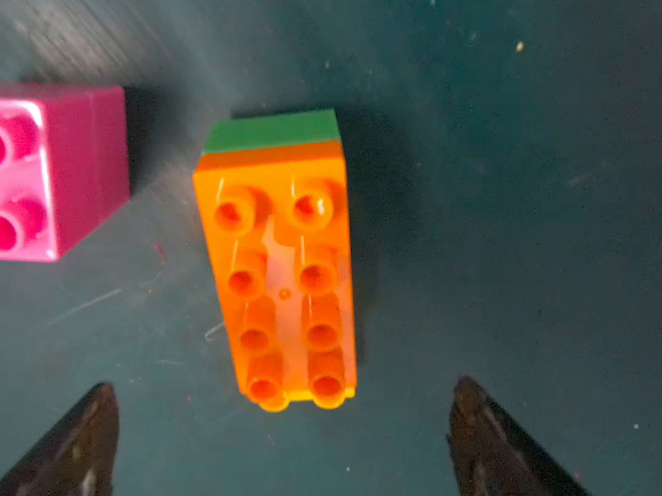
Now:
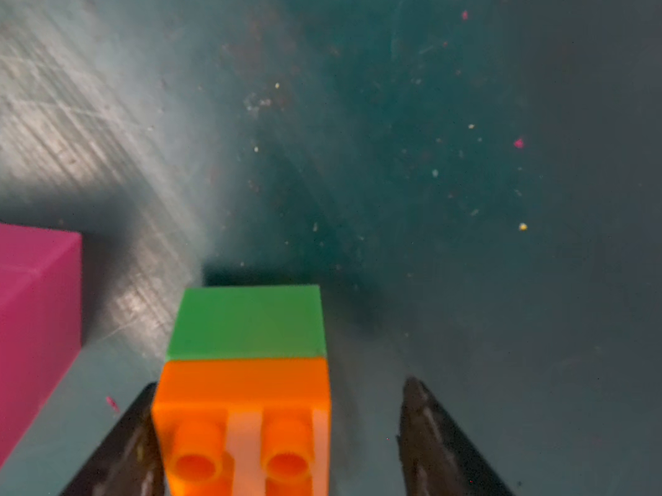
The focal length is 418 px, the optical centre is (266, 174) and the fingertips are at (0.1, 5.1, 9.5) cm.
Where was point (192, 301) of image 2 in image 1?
[222, 124]
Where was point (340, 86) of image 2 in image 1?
out of view
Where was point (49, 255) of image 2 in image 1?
[99, 90]
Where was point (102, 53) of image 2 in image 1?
out of view
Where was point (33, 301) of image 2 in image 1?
[89, 121]
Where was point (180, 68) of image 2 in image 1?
out of view
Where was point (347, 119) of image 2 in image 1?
out of view
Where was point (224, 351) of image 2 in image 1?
[251, 141]
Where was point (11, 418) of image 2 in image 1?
[77, 213]
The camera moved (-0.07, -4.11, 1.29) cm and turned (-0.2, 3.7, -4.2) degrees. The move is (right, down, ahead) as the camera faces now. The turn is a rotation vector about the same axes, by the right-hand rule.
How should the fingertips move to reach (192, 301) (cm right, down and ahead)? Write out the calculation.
Match in image 1: (222, 124)
Lens distortion: small
With the camera's turn undone = (222, 124) rotated by (0.2, -3.7, 4.2) degrees = (198, 118)
Shift in y = 118 - 301 = -183 px
Pixels from centre = 118 - 174 = -56 px
Depth = (focal length · move down - pixels from centre · move ahead) / shift = (418 · (-4.11) - (-56) · 1.29) / (-183) = (-1717.98 - (-72.24)) / (-183) = -1645.74 / (-183) = 9.0 cm
Right of the camera ≈ -1.6 cm
Down from the camera ≈ 2.5 cm
Offset = (right, down, depth) - fingertips = (-1.6, 2.5, 9.0) - (0.1, 5.1, 9.5) = (-1.7, -2.6, -0.5) cm
Is that point where the fingertips would close? no
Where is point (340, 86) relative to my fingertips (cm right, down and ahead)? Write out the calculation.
Match in image 1: out of view, so can't triangulate
Depth by eye ≈ 9.8 cm
Right of the camera ≈ 1.7 cm
Down from the camera ≈ -1.9 cm
Offset = (right, down, depth) - fingertips = (1.7, -1.9, 9.8) - (0.1, 5.1, 9.5) = (1.6, -7.0, 0.3) cm
Is that point where the fingertips would close? no
